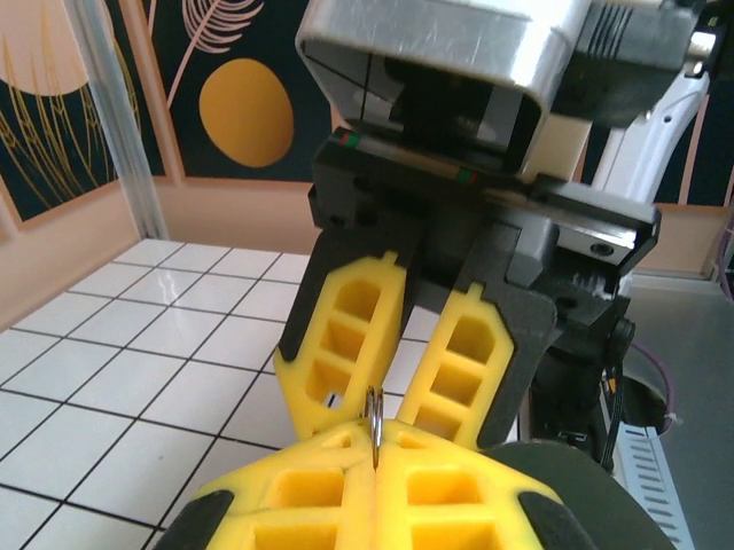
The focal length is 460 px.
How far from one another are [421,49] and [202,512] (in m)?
0.073

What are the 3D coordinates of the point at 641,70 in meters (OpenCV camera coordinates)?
(0.042, -0.032, 0.069)

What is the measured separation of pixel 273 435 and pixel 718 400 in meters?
0.475

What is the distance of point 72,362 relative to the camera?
57.5 cm

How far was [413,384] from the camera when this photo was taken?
0.367ft

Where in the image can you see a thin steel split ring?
[375,416]

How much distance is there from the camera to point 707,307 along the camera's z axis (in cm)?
62.5

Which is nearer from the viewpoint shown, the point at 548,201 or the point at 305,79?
the point at 548,201

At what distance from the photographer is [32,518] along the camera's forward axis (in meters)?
0.397

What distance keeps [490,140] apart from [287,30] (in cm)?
69.9

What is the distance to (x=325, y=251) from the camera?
12.3cm

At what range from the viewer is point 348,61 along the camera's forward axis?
8.6 cm

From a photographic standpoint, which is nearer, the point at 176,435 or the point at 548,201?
the point at 548,201

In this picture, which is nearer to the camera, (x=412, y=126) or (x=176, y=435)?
(x=412, y=126)

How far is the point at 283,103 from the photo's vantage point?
749 mm

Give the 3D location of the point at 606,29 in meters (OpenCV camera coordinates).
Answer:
(0.036, -0.037, 0.067)

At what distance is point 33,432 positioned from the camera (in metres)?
0.480

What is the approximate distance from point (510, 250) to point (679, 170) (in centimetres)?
67.4
